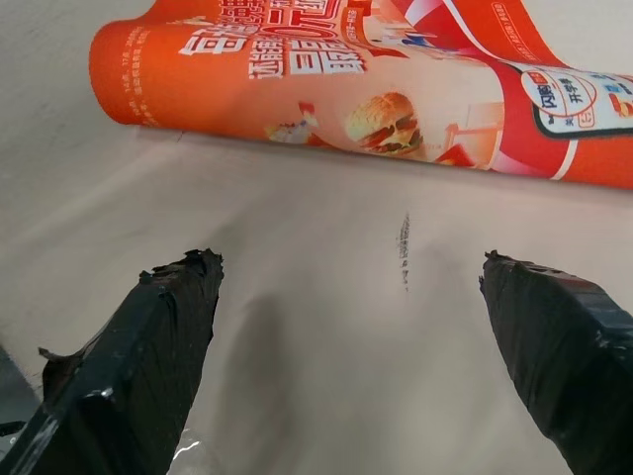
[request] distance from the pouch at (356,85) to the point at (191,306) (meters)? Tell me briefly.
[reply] Roughly 0.093 metres.
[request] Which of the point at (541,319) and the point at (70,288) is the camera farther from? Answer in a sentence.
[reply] It would be the point at (70,288).
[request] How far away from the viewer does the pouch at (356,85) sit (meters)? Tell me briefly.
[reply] Looks like 0.132 metres.
